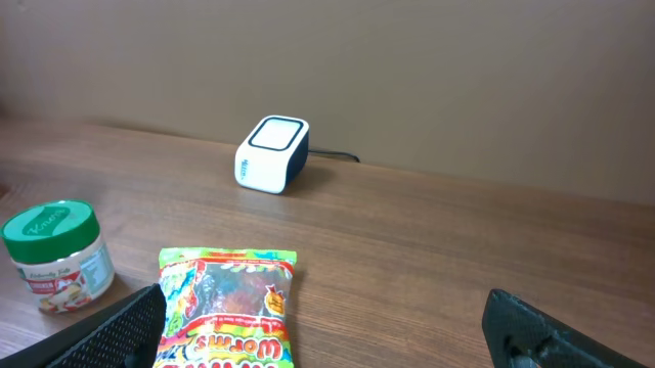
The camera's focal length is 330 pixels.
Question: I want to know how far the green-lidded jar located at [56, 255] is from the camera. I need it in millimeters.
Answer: Estimated at 274 mm.

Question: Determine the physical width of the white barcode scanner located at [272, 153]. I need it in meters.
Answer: About 0.11 m, judging by the image.

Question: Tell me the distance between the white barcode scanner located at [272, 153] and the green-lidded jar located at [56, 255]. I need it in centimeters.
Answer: ~29 cm

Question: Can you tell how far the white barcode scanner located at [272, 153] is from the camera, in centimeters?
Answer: 50 cm, roughly.

